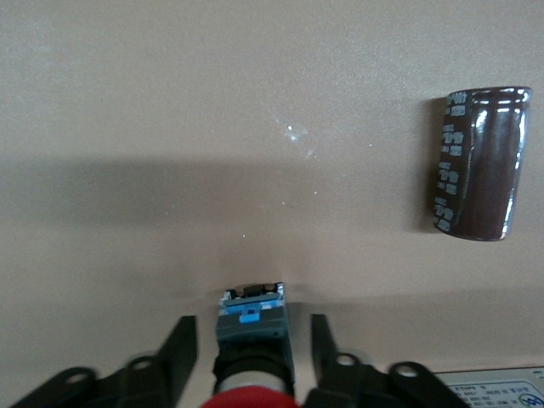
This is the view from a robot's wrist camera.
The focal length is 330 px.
* **the point at (420, 378) distance from lens:** 0.102m
* **farther from camera (the point at (294, 177) vs the red button near (252, 374)):** The point at (294, 177)
* **depth reading for the point at (194, 43):** 0.139m
* **estimated depth of the point at (70, 158):** 0.147m
* **true distance the point at (230, 230) to the point at (194, 43):** 0.084m
* **measured depth of the point at (517, 183):** 0.130m
* **point-to-point distance the red button near (252, 374)–the point at (517, 183):** 0.124m
